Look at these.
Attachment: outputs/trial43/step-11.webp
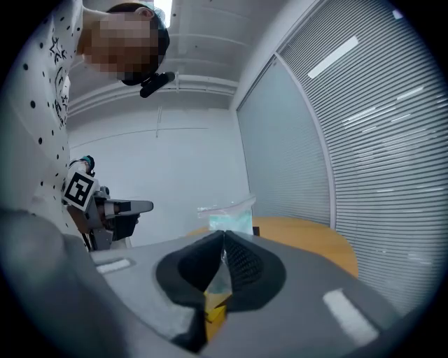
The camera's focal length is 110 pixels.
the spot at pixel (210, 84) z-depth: 152 cm
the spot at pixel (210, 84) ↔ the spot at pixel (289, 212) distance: 229 cm
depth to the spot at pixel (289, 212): 92 cm
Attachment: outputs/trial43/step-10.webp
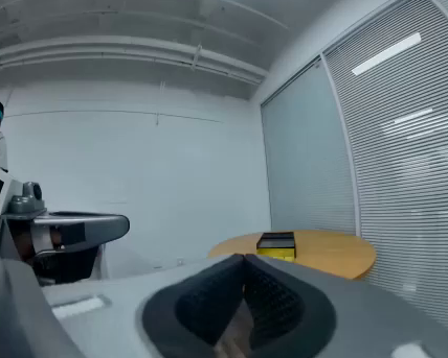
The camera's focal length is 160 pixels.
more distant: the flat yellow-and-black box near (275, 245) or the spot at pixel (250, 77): The spot at pixel (250, 77)
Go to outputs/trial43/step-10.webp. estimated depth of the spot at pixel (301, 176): 152 cm
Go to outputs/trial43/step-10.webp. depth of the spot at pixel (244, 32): 200 cm
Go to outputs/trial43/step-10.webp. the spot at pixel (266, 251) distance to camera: 77 cm
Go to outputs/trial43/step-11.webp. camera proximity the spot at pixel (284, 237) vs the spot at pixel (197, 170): The spot at pixel (284, 237)
